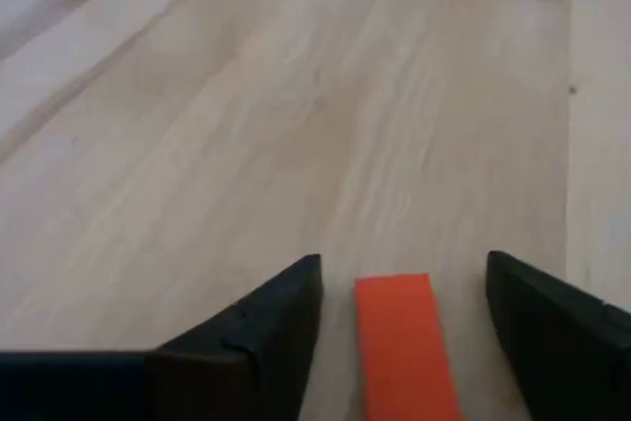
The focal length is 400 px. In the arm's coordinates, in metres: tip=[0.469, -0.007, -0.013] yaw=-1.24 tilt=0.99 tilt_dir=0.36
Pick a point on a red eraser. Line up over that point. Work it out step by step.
Red eraser: at (409, 391)
Spot straight below the gripper: (402, 268)
Gap right in the image ≈ 0.000 m
Gap up in the image ≈ -0.033 m
Image right, in the arm's axes = (cos(yaw), sin(yaw)) = (cos(-1.24), sin(-1.24)) = (0.325, -0.946)
Image up, in the arm's axes = (-sin(yaw), cos(yaw)) = (0.946, 0.325)
Move = gap right · image right + gap up · image up = 0.000 · (0.325, -0.946) + (-0.033) · (0.946, 0.325) = (-0.031, -0.011) m
Target = tip + move = (0.469, -0.007) + (-0.031, -0.011) = (0.438, -0.018) m
Length of the move = √((-0.031)² + (-0.011)²) = 0.033 m
Lined up before moving (within 0.02 m)? 0.033 ≥ 0.02, so no
